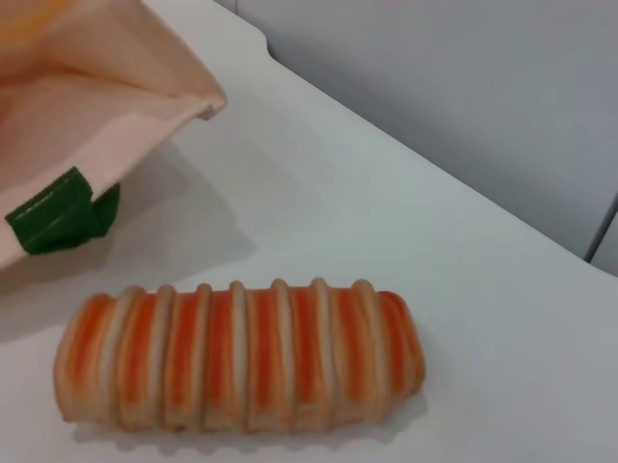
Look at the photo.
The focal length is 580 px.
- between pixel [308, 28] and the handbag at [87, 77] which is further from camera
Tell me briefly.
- Pixel [308, 28] is further.
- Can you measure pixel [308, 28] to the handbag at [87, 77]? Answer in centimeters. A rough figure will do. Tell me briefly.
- Roughly 21 centimetres.
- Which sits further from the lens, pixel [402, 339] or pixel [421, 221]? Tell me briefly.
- Pixel [421, 221] is more distant.
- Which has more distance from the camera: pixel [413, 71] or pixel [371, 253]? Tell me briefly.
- My answer is pixel [413, 71].
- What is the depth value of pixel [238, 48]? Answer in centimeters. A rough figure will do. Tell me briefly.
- 53 centimetres.
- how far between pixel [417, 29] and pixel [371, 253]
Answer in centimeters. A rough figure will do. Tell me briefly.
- The distance is about 18 centimetres.
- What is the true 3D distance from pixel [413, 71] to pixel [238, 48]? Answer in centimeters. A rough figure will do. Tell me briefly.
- About 18 centimetres, straight-line.
